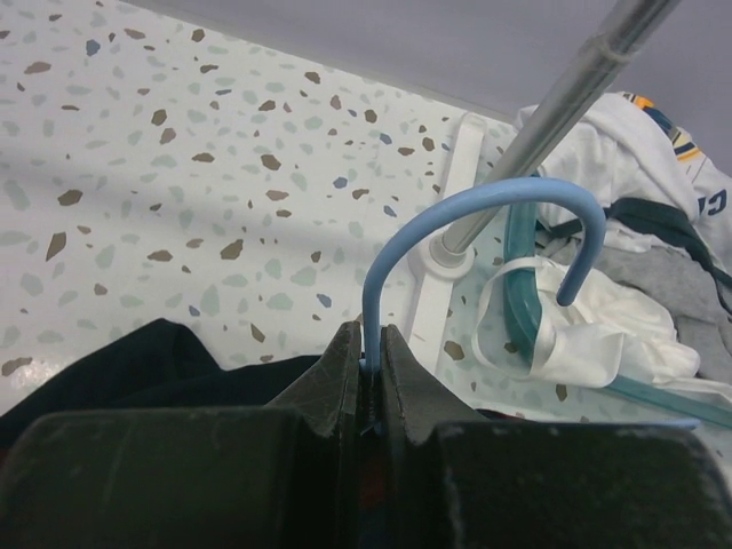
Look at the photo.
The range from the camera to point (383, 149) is 48.3 cm.
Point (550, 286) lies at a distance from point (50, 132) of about 47.5 cm.
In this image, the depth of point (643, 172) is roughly 41.6 cm.
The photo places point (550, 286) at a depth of 42.4 cm.
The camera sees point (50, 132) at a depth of 39.4 cm.
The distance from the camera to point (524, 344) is 42.4 cm.
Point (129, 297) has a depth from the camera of 35.8 cm.
